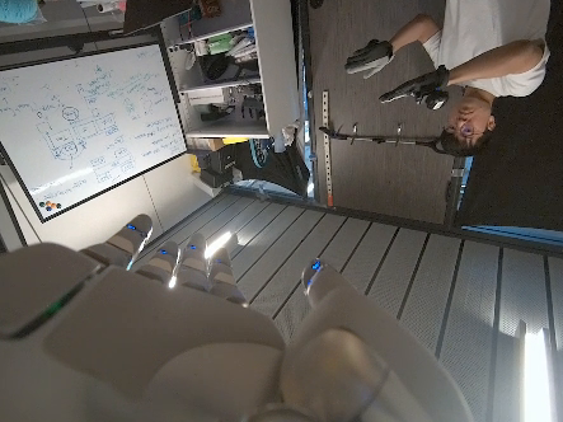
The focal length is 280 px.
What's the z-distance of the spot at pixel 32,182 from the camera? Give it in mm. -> ~1487 millimetres.
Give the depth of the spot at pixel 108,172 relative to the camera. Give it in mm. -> ~1825 millimetres.
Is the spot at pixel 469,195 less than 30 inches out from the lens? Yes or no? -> No.
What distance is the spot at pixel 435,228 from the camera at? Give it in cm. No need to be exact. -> ~201 centimetres.
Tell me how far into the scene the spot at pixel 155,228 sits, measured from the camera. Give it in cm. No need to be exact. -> ~247 centimetres.
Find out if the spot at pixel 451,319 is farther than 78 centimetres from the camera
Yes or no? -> Yes.
